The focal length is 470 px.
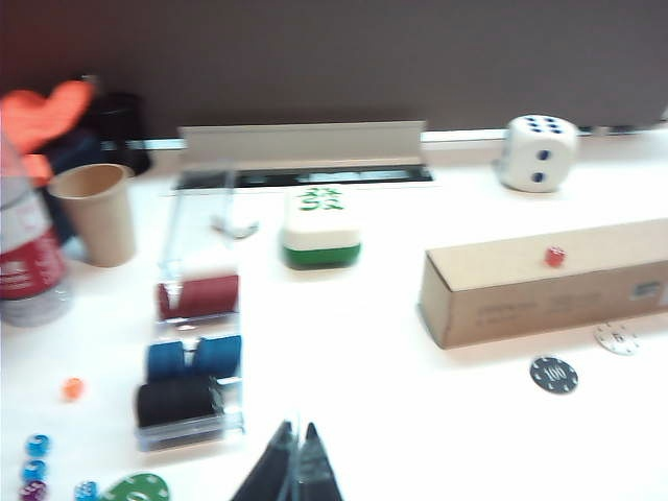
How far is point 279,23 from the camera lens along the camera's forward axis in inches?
26.04

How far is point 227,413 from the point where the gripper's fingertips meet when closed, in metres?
0.278

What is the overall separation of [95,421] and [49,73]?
0.548m

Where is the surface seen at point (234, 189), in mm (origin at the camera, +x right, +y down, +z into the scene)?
(-151, -87, 660)

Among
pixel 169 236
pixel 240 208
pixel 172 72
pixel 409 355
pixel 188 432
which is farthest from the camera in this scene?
pixel 172 72

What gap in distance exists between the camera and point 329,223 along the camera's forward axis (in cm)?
49.0

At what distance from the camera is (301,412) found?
37.1 centimetres

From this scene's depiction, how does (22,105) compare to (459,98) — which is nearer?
(22,105)

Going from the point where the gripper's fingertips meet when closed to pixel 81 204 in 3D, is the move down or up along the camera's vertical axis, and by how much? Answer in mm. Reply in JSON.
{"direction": "up", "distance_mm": 84}

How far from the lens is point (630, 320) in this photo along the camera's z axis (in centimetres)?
45.4

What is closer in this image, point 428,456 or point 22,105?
point 428,456

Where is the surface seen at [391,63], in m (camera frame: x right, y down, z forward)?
(0.073, -0.281, 0.708)

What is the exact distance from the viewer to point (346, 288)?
492 mm

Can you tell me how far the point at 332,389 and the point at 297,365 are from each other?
39mm

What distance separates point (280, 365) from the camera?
409 millimetres

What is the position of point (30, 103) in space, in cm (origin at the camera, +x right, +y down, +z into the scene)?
(-42.0, -19.9, 63.9)

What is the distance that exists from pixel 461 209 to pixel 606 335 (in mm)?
243

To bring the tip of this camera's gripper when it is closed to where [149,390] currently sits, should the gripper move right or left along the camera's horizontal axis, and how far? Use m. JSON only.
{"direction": "left", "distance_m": 0.128}

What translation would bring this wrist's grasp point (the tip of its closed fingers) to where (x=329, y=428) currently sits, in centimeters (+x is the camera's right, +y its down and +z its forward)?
(-0.1, 9.6, 26.4)

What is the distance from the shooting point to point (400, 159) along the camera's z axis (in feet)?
2.461

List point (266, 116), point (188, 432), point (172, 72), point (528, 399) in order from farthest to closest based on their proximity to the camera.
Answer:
point (266, 116), point (172, 72), point (528, 399), point (188, 432)

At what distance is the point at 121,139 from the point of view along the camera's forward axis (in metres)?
0.666

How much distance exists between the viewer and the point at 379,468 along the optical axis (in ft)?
1.095

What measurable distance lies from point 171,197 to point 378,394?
1.365ft

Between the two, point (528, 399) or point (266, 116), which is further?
point (266, 116)

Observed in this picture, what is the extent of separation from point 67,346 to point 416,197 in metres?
0.442

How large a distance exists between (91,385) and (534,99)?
726 mm
